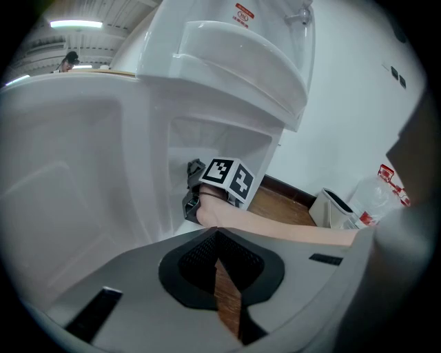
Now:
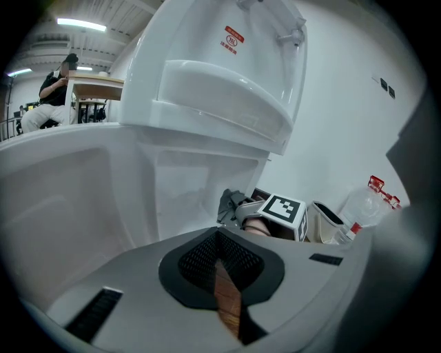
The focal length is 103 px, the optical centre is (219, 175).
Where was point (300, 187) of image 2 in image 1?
[310, 174]
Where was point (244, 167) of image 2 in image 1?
[256, 146]
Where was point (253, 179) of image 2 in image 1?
[265, 160]
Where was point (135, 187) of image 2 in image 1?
[146, 153]
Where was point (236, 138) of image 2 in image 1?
[255, 102]
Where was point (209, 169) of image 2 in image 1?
[219, 150]
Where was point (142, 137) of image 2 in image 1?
[157, 96]
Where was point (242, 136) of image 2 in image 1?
[260, 101]
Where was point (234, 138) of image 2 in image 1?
[253, 102]
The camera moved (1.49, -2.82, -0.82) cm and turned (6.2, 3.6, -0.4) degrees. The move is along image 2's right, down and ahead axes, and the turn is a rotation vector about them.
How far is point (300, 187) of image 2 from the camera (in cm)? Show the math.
Match in image 1: (310, 174)
Lens distortion: too large to triangulate
Estimated depth ≈ 61.2 cm
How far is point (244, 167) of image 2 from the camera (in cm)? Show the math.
Match in image 1: (256, 146)
Lens distortion: small
Corrected for the turn = (256, 146) rotated by (-6.2, -3.6, 0.4) degrees = (248, 158)
Parallax in y = 158 - 167 = -9 px, too small to triangulate
Estimated depth ≈ 29.6 cm
